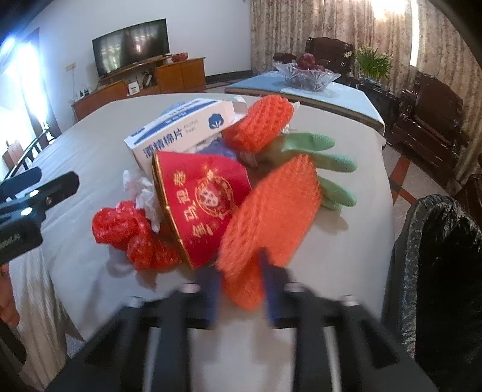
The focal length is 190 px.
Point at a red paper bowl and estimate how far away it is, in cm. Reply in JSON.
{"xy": [202, 202], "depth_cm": 14.8}
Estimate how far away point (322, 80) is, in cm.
50.2
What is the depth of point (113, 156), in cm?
29.2
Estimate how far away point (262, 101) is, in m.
0.18
